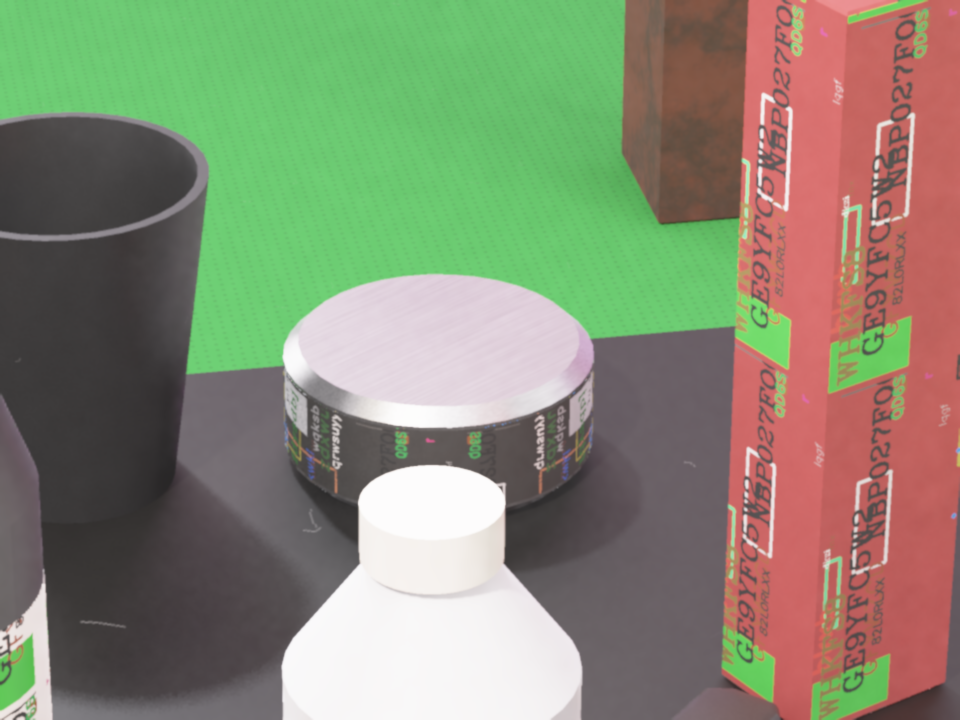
What's the z-distance of the can at column 439, row 386 from the camera?
a. 2190 millimetres b. 1073 millimetres
b
Estimate depth: the cup at column 98, row 303.
a. 606 millimetres b. 1038 millimetres
b
Distance from camera to pixel column 468, row 442: does it exceed 2000 millimetres?
a. Yes b. No
b
Which of pixel column 919, row 398 or pixel column 489, row 545 is the shorter distance from the camera?
a. pixel column 919, row 398 b. pixel column 489, row 545
b
